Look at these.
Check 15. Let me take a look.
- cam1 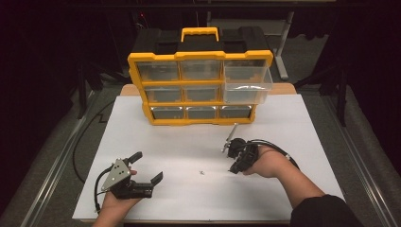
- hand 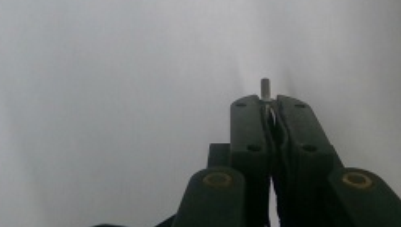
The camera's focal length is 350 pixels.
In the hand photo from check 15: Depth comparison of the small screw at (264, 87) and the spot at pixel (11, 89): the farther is the spot at pixel (11, 89).
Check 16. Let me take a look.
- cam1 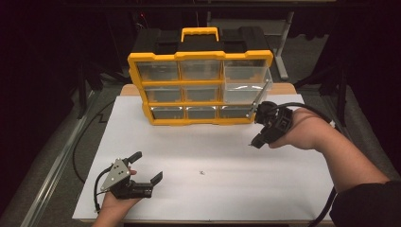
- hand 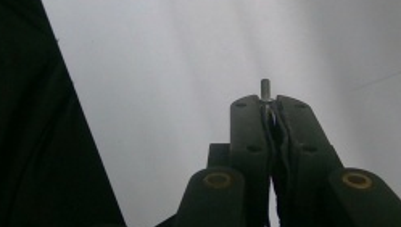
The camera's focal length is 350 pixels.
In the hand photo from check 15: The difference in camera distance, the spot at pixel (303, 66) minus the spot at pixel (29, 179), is -3.2 cm.
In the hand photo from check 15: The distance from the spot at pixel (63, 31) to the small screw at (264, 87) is 8.6 cm.
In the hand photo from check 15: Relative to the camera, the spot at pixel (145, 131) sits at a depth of 14.7 cm.
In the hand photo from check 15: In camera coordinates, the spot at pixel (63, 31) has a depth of 15.1 cm.
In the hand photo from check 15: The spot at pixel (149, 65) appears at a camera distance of 14.4 cm.
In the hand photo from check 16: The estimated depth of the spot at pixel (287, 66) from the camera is 26.7 cm.
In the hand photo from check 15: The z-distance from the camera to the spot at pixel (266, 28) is 13.2 cm.
